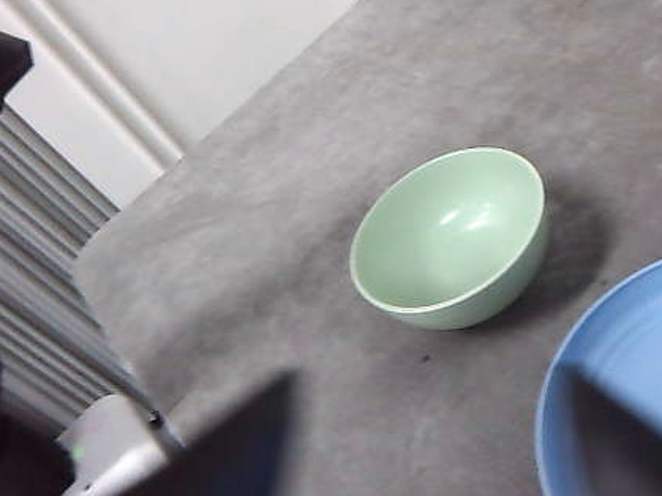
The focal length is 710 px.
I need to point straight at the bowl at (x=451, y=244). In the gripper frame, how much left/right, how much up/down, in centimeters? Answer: 1.7 centimeters right; 13.0 centimeters down
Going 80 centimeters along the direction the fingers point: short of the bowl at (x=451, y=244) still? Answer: No
